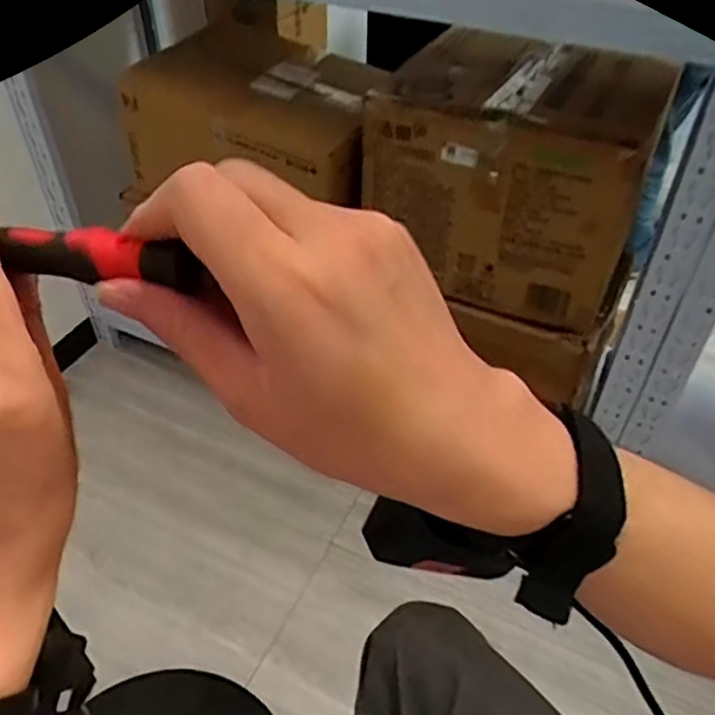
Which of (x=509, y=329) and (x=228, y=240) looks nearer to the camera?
(x=228, y=240)

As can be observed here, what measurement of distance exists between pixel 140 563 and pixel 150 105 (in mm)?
808

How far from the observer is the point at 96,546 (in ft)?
4.126

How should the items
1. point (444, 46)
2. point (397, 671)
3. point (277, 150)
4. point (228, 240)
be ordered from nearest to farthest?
point (228, 240)
point (397, 671)
point (277, 150)
point (444, 46)

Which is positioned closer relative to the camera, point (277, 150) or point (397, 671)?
point (397, 671)

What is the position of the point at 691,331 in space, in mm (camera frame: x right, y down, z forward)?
(465, -36, 933)

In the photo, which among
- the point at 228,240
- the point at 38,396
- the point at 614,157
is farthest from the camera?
the point at 614,157

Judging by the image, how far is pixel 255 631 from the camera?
3.733 ft

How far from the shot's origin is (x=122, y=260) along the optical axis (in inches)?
8.30

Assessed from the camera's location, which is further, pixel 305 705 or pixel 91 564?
pixel 91 564

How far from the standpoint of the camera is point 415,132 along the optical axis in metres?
0.915

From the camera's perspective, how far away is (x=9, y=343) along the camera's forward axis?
0.678ft

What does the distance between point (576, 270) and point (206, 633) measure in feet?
2.781

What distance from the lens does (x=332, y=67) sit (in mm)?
1202

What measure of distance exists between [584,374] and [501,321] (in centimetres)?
14.5

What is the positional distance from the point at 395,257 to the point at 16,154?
4.496 feet

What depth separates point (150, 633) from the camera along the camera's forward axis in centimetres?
115.7

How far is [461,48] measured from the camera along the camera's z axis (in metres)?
1.116

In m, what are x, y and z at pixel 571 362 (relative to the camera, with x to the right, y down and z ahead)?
(0.315, 0.007, 0.989)

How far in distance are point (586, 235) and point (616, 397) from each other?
29.6cm

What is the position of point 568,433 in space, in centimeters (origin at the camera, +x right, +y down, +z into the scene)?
(7.7, 2.8, 24.3)

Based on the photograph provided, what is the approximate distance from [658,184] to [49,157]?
130.8 centimetres

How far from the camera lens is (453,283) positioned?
1019mm
